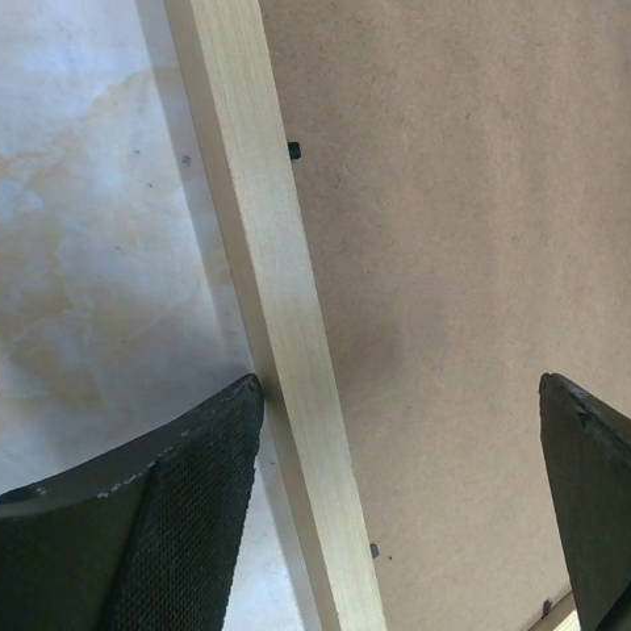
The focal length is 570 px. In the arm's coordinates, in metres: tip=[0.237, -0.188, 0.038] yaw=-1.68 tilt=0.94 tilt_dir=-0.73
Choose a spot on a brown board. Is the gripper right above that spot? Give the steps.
Brown board: pixel (537, 167)
Going straight down, the gripper lands at: (352, 371)
Gap right in the picture ≈ 0.077 m
Gap up in the picture ≈ 0.064 m
Picture right, in the arm's axes = (cos(yaw), sin(yaw)) = (cos(-1.68), sin(-1.68)) = (-0.109, -0.994)
Picture up, in the arm's axes = (-sin(yaw), cos(yaw)) = (0.994, -0.109)
Move = gap right × picture right + gap up × picture up = 0.077 × (-0.109, -0.994) + 0.064 × (0.994, -0.109) = (0.055, -0.084) m
New position = tip + move = (0.237, -0.188) + (0.055, -0.084) = (0.292, -0.272) m
Length of the move = √(0.055² + (-0.084)²) = 0.100 m
Lined up (within 0.02 m)? 0.100 ≥ 0.02, so no
